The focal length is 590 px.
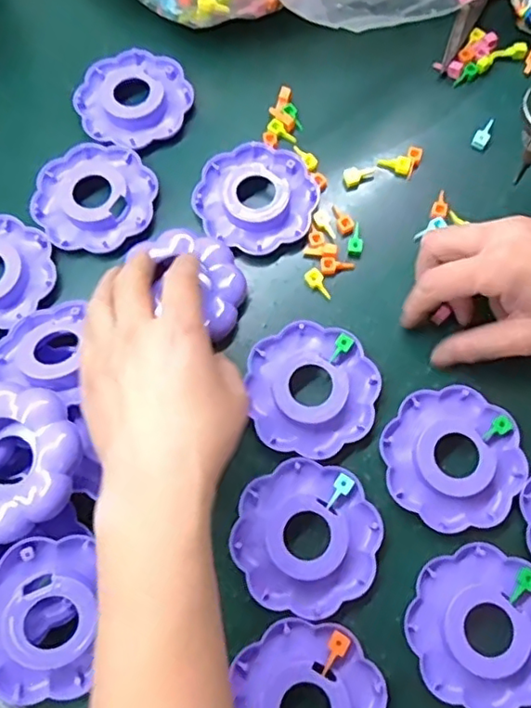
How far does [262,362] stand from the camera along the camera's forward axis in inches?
15.19

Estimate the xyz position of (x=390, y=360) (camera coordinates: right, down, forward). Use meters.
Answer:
(0.083, 0.004, 0.391)

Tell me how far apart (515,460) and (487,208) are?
0.632 ft

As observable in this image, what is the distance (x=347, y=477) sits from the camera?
1.172 ft

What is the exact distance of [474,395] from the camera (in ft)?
1.215

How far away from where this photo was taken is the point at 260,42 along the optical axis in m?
0.458

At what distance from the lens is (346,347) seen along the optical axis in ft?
1.254

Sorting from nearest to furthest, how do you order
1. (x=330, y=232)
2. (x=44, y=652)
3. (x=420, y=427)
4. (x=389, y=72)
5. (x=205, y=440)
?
(x=205, y=440), (x=44, y=652), (x=420, y=427), (x=330, y=232), (x=389, y=72)

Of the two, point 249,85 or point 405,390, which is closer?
point 405,390

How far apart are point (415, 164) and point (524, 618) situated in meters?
0.307

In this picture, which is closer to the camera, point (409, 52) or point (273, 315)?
point (273, 315)

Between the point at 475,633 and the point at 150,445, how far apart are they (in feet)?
0.688

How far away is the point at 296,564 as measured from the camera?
13.41 inches

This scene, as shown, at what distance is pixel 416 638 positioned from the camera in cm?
33.3

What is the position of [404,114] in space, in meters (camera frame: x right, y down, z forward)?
(0.106, -0.184, 0.445)

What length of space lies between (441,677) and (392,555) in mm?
68

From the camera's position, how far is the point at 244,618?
35.0 cm

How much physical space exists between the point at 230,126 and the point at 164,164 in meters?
0.059

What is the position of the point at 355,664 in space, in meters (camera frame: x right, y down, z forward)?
(0.050, 0.173, 0.331)

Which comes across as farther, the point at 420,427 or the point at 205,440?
the point at 420,427

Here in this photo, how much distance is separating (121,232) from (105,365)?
14.2 centimetres

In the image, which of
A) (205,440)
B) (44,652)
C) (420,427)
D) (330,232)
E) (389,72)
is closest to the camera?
(205,440)

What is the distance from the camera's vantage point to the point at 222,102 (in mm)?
455
